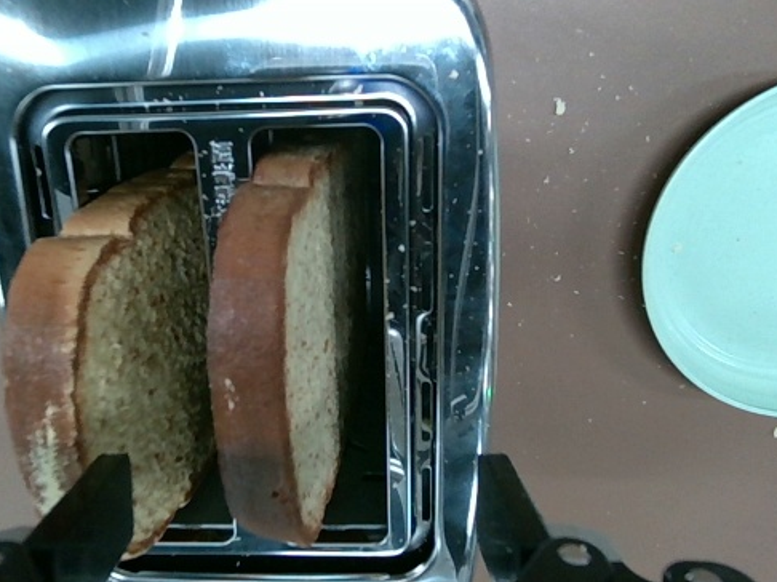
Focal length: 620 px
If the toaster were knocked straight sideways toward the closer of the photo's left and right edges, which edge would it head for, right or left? left
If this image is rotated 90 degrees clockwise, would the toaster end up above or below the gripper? above
